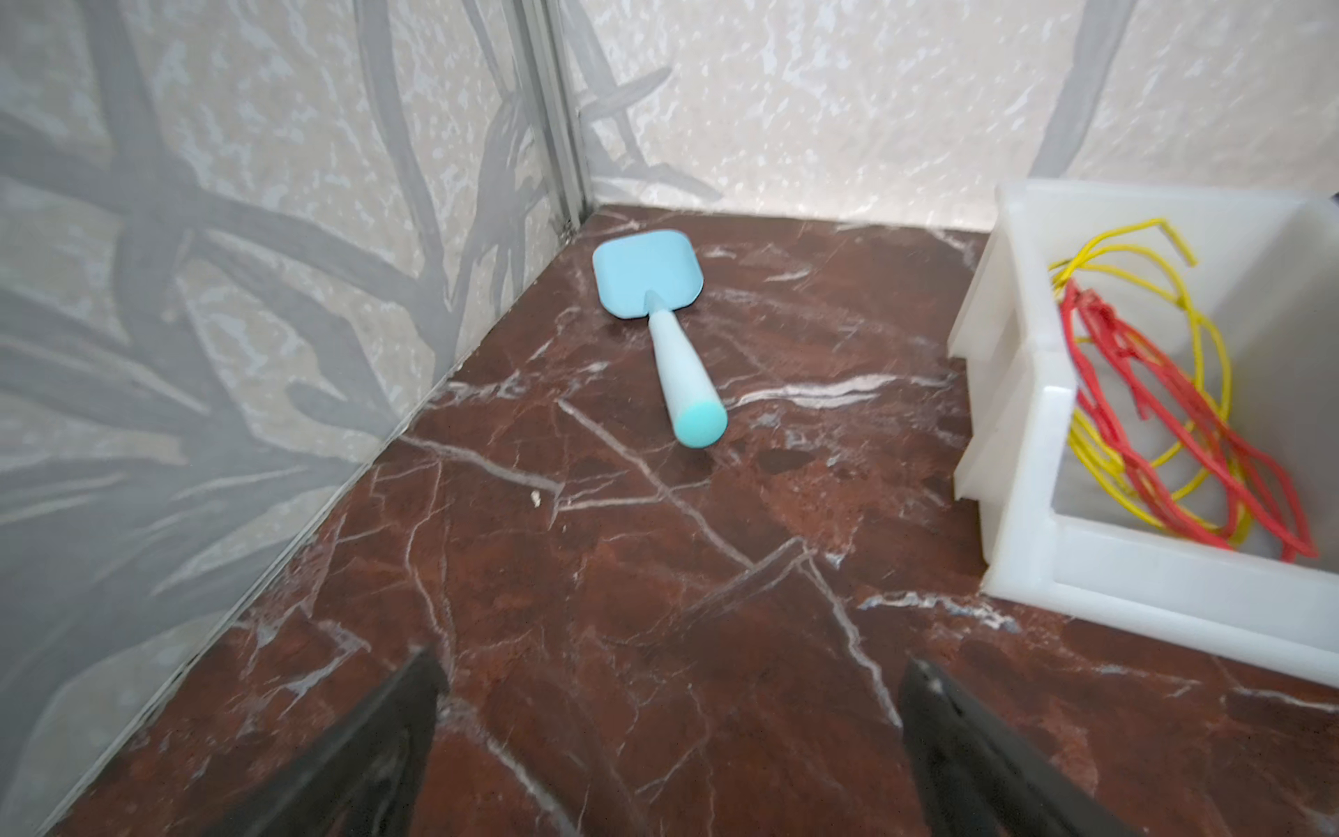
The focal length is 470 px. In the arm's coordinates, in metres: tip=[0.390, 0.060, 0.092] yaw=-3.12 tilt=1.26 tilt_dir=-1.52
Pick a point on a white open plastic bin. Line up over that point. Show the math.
White open plastic bin: at (1160, 586)
Going straight down, the gripper lands at: (684, 778)
Offset right in the picture ~ 0.147 m
Offset up in the picture ~ 0.033 m
Picture right, in the arm's axes = (cos(yaw), sin(yaw)) = (cos(-3.12), sin(-3.12)) = (-1.000, -0.022)
Picture up, in the arm's axes = (-sin(yaw), cos(yaw)) = (0.022, -1.000)
Move = offset right * picture right + offset up * picture up = 0.147 * (-1.000, -0.022) + 0.033 * (0.022, -1.000) = (-0.146, -0.036) m
Target = tip + move = (0.390, 0.060) + (-0.146, -0.036) = (0.244, 0.024) m
Distance to move = sqrt((-0.146)**2 + (-0.036)**2) = 0.150 m
Already lined up (within 0.02 m)? 0.150 >= 0.02, so no
